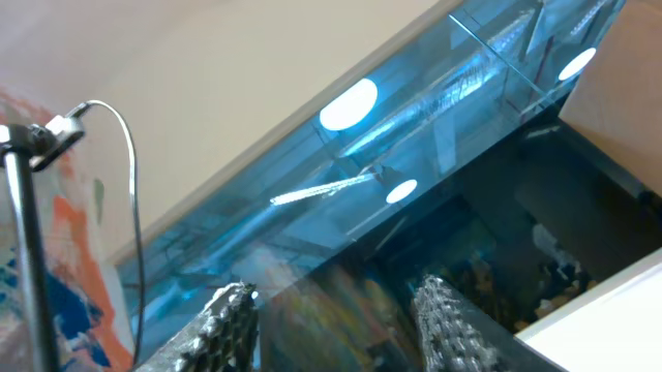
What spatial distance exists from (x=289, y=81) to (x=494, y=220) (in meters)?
2.70

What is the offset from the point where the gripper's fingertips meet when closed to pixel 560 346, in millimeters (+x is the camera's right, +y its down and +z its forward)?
(542, 344, 678)

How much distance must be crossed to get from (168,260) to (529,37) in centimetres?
326.8

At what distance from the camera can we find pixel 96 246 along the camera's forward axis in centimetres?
141.5

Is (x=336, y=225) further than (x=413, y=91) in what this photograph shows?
Yes

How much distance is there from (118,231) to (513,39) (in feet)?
10.14

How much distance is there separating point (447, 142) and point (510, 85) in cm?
76.8

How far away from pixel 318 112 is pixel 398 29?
16.65 inches

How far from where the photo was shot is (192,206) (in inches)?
55.00

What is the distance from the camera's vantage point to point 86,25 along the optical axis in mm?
1485

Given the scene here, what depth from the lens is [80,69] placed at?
60.81 inches

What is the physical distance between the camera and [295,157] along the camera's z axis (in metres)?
2.36

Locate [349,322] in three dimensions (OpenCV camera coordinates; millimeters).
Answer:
(198, 1284, 3091)

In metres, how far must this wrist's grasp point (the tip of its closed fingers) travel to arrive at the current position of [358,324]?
3.34

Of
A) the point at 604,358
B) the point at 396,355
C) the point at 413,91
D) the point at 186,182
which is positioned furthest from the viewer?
the point at 396,355

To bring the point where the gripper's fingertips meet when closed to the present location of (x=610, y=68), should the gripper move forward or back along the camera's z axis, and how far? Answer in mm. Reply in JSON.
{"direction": "forward", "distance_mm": 562}

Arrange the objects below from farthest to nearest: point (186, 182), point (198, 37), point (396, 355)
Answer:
point (396, 355)
point (198, 37)
point (186, 182)

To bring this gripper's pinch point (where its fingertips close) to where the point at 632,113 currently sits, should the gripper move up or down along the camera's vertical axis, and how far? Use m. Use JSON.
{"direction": "up", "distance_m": 0.183}

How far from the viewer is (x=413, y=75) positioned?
2.49 metres

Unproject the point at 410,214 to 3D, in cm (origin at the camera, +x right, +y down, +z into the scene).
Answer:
(86.0, 31.7, 350.2)

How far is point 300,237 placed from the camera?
2824 mm

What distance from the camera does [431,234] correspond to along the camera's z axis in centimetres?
341.2

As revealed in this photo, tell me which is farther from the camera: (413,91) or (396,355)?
(396,355)

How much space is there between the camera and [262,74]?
137.6 cm

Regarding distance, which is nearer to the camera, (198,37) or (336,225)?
(198,37)

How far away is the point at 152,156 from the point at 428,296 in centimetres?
159.7

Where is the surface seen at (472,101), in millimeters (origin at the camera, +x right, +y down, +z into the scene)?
(1277, -728, 2952)
